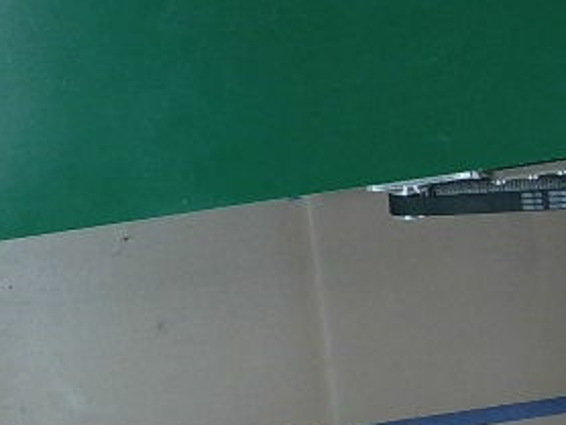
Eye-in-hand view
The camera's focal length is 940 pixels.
In three-dimensional space, how far apart are pixel (x=176, y=330) and pixel (x=151, y=230)? Measure in inches. Round it. Don't use digits.
Answer:
two inches
What distance is pixel (x=58, y=352) from the camera at? Measure in inches. Round it. Don't use digits.
Answer:
twenty inches
What distance is pixel (x=220, y=49) from the camera at? Measure in inches. Round it. Don't use digits.
Answer:
sixteen inches
Compared with pixel (x=176, y=330), is pixel (x=7, y=5) farther from the camera?
Answer:
no
Tell me the distance between pixel (x=58, y=352) and pixel (x=220, y=49). Measure in inches. Round it. Don't use digits.
Answer:
eight inches
From the camera's point of view, is pixel (x=151, y=230) or pixel (x=436, y=84) farther away?
Answer:
pixel (x=151, y=230)
